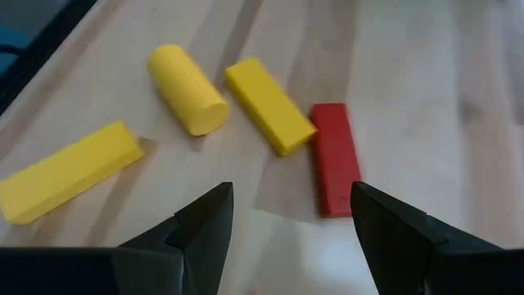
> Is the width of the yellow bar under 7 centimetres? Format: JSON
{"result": true}
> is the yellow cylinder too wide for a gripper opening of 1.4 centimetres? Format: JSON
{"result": true}
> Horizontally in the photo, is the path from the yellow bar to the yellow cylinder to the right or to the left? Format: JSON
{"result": "left"}
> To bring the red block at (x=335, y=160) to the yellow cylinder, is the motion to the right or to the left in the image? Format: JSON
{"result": "left"}
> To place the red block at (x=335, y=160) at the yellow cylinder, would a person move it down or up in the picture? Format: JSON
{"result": "up"}
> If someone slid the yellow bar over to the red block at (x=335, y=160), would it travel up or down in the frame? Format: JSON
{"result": "down"}
